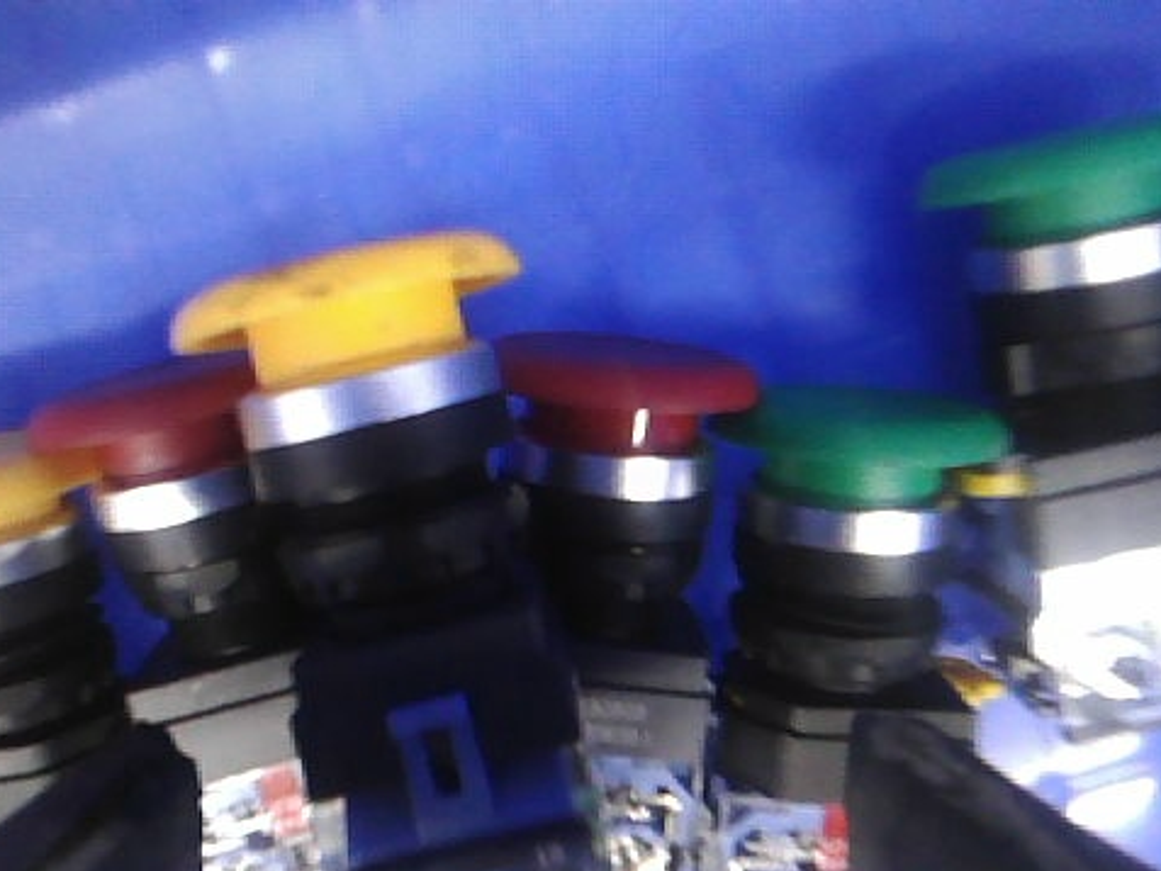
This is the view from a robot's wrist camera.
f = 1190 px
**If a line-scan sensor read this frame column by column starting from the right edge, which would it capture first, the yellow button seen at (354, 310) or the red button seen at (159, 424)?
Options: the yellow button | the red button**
the yellow button

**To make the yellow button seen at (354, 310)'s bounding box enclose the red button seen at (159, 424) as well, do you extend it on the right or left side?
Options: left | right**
left

